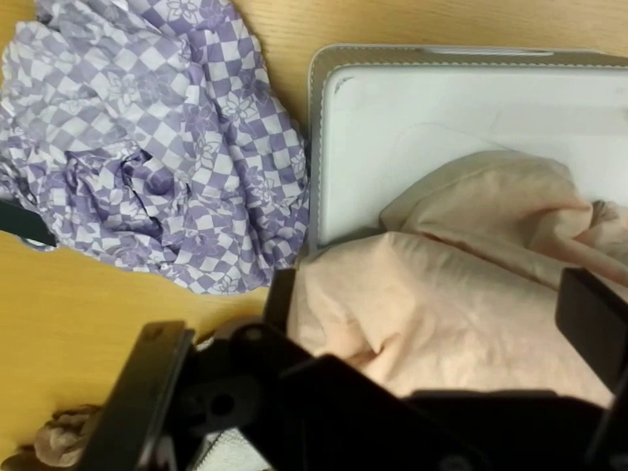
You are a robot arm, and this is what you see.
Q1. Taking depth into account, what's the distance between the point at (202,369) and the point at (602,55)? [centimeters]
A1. 42.3

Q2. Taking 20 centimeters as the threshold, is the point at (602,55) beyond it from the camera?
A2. Yes.

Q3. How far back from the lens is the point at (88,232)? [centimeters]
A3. 44.6

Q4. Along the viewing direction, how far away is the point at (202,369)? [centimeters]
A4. 10.9

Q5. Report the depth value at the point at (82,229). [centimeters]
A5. 44.5

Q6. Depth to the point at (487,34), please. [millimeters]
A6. 418

